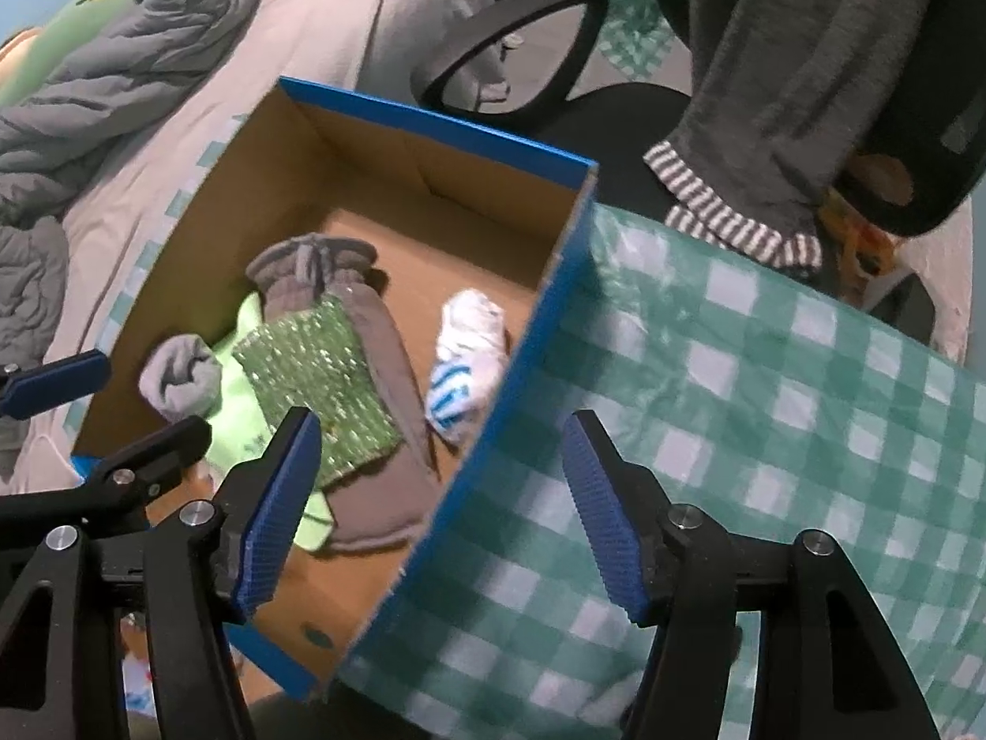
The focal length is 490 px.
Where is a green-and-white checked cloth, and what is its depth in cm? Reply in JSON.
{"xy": [774, 408], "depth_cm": 25.4}
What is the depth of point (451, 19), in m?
0.981
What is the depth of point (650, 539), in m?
0.074
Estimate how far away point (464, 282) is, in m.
0.332
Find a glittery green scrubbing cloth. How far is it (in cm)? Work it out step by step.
Pixel: (304, 358)
Edges: (281, 317), (356, 467)
Apparent size = √((356 - 281)² + (467 - 317)²) = 168 px
True size ≈ 10.3 cm
Distance from the camera = focal length · true size / apparent size = 490 · 10.3 / 168 = 30.0 cm
